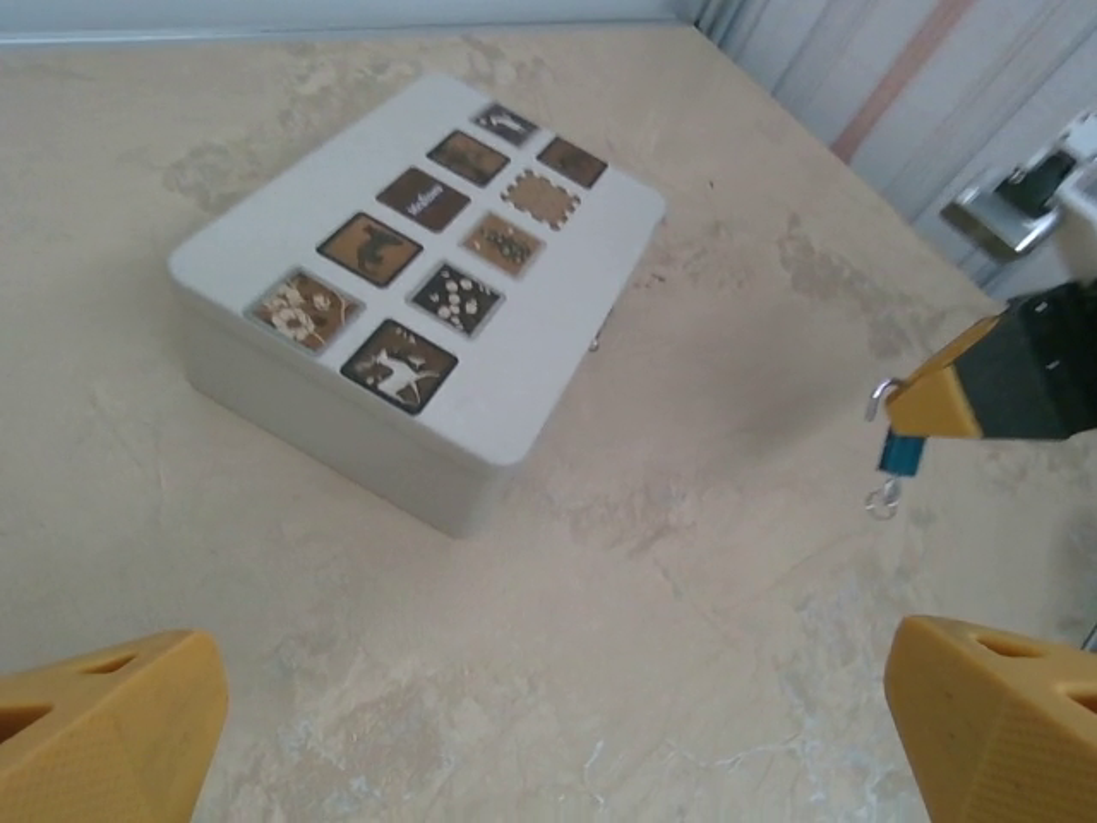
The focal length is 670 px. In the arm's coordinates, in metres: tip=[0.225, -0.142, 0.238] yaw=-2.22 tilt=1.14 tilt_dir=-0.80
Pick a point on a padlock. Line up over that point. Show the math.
Padlock: at (900, 453)
Going straight down, the gripper lands: below the image
Gap right in the image: about 0.211 m
Gap up in the image: about 0.150 m
Image right, in the arm's axes = (cos(yaw), sin(yaw)) = (cos(-2.22), sin(-2.22)) = (-0.605, -0.797)
Image up, in the arm's axes = (-sin(yaw), cos(yaw)) = (0.797, -0.605)
Move = gap right * image right + gap up * image up = 0.211 * (-0.605, -0.797) + 0.150 * (0.797, -0.605) = (-0.008, -0.259) m
New position = tip + move = (0.225, -0.142) + (-0.008, -0.259) = (0.217, -0.401) m
Distance to move = sqrt((-0.008)^2 + (-0.259)^2) = 0.259 m
Lined up before the move (within 0.02 m)? 0.259 >= 0.02, so no
